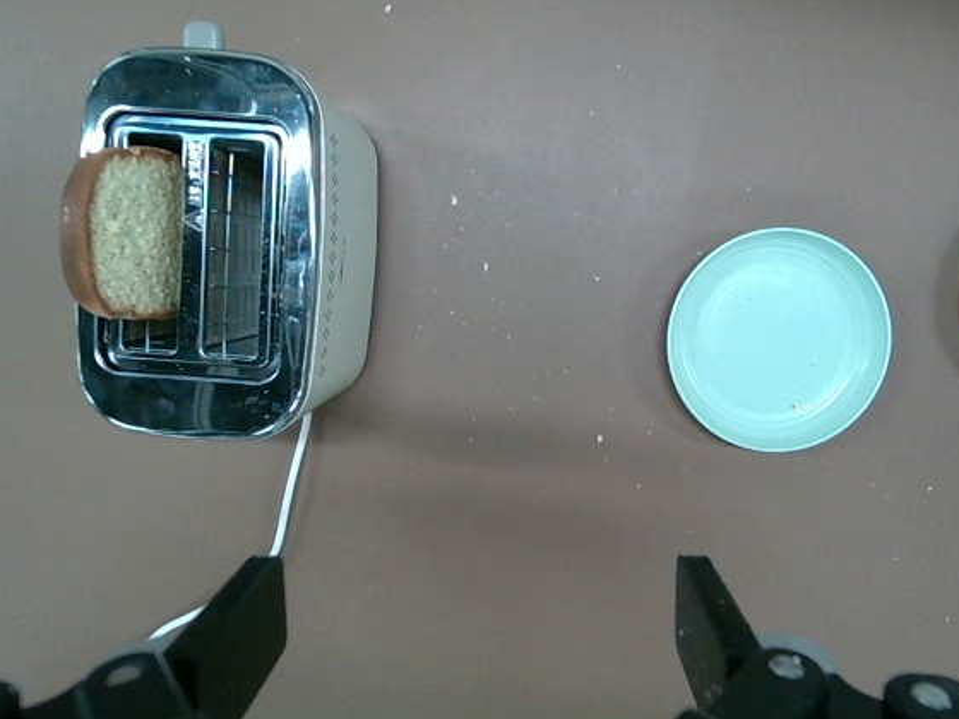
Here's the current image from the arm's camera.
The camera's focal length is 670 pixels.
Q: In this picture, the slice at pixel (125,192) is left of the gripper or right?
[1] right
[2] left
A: 2
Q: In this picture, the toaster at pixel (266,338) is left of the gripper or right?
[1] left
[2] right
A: 1
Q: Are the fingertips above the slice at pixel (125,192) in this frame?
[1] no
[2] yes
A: 1
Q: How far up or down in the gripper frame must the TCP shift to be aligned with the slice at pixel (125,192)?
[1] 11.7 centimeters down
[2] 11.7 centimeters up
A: 2
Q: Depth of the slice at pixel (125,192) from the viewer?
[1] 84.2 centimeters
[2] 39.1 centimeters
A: 2
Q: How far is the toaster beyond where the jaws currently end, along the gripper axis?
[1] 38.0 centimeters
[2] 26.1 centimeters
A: 2
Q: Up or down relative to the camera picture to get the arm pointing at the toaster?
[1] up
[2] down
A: 1
